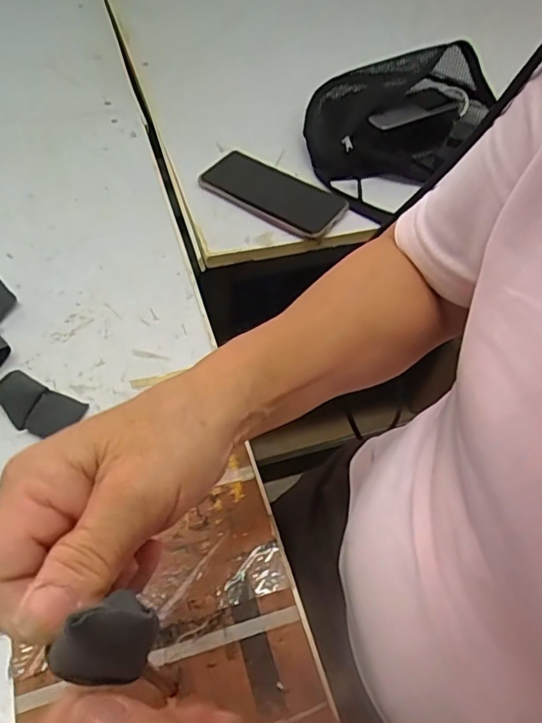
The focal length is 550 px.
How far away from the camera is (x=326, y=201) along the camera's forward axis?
60.8cm

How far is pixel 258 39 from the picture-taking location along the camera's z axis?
1133 millimetres

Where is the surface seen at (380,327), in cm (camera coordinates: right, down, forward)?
(6.1, -1.9, 30.5)

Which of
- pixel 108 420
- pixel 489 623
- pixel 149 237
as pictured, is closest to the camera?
pixel 108 420

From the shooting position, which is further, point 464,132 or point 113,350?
point 464,132

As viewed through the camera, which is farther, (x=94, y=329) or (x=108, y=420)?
(x=94, y=329)

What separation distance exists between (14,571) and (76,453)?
4.0 cm

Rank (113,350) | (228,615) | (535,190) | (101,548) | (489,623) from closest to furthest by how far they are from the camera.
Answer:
1. (101,548)
2. (535,190)
3. (489,623)
4. (228,615)
5. (113,350)

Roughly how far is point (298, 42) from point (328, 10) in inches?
3.66

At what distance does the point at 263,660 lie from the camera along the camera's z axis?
1.131ft

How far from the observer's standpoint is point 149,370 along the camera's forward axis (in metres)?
0.483

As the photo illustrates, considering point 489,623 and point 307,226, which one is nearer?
point 489,623

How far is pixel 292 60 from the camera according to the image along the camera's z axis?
1.241 m

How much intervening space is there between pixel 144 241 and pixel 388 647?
1.439ft

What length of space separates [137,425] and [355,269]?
182mm

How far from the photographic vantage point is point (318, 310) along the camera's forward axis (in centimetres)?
28.7

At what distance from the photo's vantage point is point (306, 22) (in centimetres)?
120.0

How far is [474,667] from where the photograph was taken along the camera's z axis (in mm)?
289

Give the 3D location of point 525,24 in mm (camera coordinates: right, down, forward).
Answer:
(648, -856, 1388)

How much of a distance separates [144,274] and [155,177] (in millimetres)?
156

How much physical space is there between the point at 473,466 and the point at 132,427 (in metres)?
0.179

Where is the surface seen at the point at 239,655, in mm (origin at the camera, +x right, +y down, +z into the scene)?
(-20, 186, 346)

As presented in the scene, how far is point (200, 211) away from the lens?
595 millimetres
